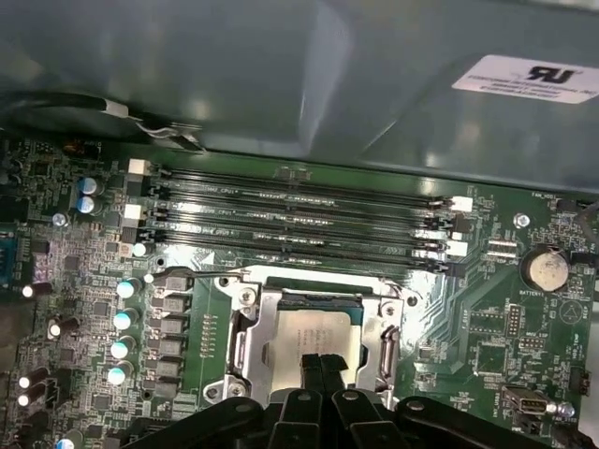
The surface at <208, 117> and the surface at <347, 433> sit about 118 mm from each other.
The photo places the surface at <587, 311> at a depth of 191 mm.
The nearer to the camera, of the surface at <121, 421> and the surface at <347, 433>, is the surface at <347, 433>.
